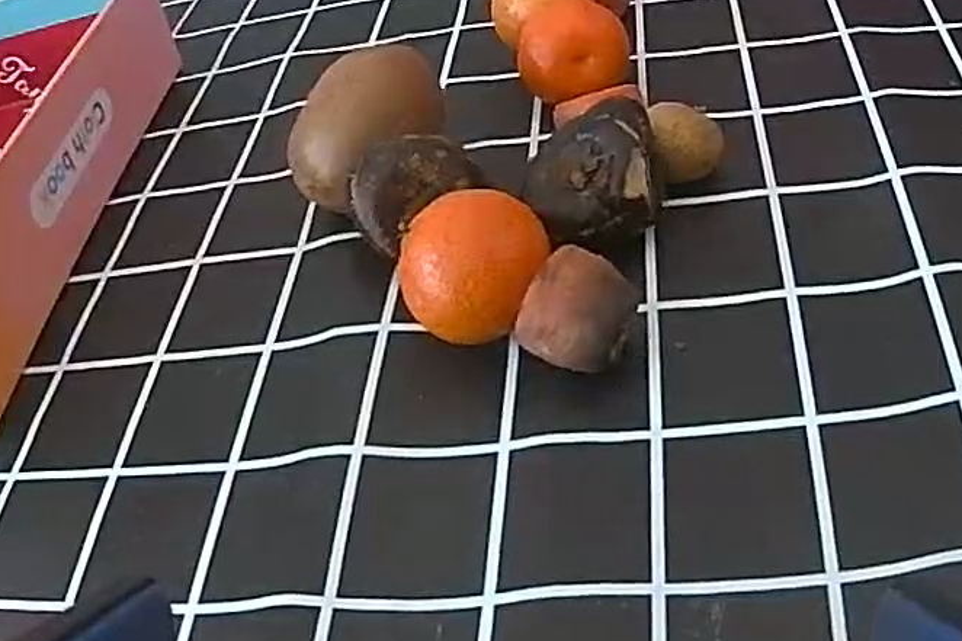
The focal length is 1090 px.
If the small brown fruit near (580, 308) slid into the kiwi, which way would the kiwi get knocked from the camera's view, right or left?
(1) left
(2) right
(1)

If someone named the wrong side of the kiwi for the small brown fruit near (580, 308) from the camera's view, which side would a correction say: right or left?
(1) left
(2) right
(2)

